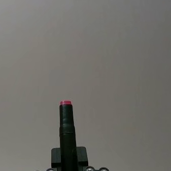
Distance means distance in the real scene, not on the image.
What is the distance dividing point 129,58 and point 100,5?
0.395 ft

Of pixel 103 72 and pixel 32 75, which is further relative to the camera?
pixel 32 75

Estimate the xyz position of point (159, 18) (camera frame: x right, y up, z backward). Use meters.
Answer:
(0.133, 0.122, -0.386)

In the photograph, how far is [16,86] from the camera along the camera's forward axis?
19.96 inches

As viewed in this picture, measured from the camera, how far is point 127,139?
451 mm

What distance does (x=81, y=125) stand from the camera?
47.7cm

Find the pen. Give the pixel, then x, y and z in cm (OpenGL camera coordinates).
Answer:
(66, 132), at (-1.6, -3.8, -15.8)

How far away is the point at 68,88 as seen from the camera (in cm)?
46.7

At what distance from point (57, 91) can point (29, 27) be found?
0.16 m

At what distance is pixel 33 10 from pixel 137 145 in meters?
0.38

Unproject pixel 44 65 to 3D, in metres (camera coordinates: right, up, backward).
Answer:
(-0.098, 0.047, -0.473)

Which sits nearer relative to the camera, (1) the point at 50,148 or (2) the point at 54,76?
(2) the point at 54,76

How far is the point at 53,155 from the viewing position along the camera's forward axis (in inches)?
5.87

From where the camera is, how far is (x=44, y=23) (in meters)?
0.45

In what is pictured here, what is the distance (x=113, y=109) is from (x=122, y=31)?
16.5cm

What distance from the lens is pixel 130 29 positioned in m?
0.40

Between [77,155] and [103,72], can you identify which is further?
[103,72]

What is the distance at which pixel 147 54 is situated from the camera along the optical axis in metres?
0.40
